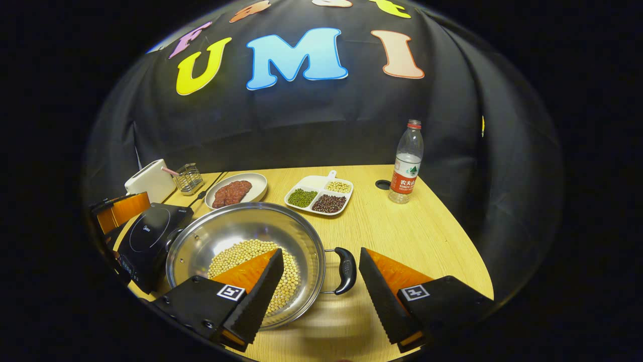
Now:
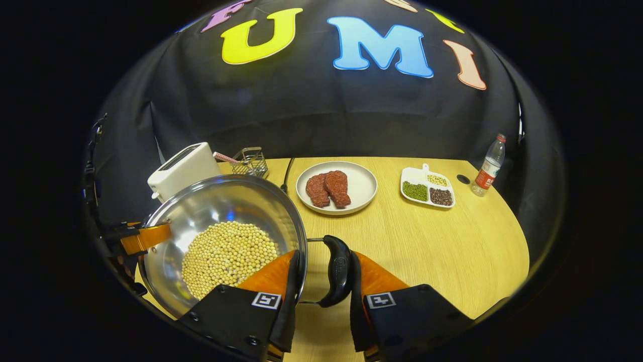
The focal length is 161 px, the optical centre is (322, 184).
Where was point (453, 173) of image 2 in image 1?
[372, 179]
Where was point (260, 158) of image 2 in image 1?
[196, 172]
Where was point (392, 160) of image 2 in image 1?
[307, 169]
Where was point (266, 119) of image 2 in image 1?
[205, 140]
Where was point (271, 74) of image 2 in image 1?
[206, 102]
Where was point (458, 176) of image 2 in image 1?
[378, 181]
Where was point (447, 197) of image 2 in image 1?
[337, 204]
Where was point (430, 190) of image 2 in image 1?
[321, 196]
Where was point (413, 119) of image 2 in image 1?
[326, 127]
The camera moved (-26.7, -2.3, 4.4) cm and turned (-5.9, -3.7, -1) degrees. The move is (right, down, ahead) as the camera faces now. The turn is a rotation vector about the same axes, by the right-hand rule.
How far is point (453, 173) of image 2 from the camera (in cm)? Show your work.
Same point in image 1: (372, 179)
Lens distortion: too large to triangulate
Estimated depth ≈ 44.3 cm
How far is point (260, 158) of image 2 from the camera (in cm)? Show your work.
Same point in image 1: (196, 172)
Lens distortion: too large to triangulate
Estimated depth ≈ 45.6 cm
